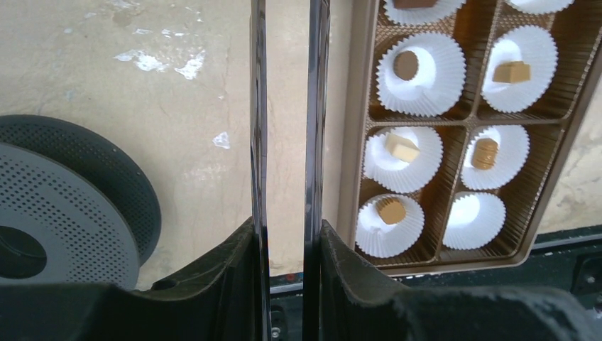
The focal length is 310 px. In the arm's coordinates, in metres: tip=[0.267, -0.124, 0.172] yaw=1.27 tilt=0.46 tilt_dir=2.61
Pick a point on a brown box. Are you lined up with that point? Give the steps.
Brown box: at (485, 19)
Where the gripper would land: (277, 132)
Gap right in the picture: about 0.164 m
Gap up in the picture: about 0.100 m
Picture right, in the arm's axes = (cos(yaw), sin(yaw)) = (cos(1.27), sin(1.27)) = (0.296, 0.955)
Picture up, in the arm's axes = (-sin(yaw), cos(yaw)) = (-0.955, 0.296)
Move = gap right * picture right + gap up * picture up = 0.164 * (0.296, 0.955) + 0.100 * (-0.955, 0.296) = (-0.047, 0.186) m
Target = tip + move = (0.267, -0.124) + (-0.047, 0.186) = (0.220, 0.062) m
Distance to move = sqrt((-0.047)^2 + 0.186^2) = 0.192 m
Lined up (within 0.02 m)? 0.192 >= 0.02, so no
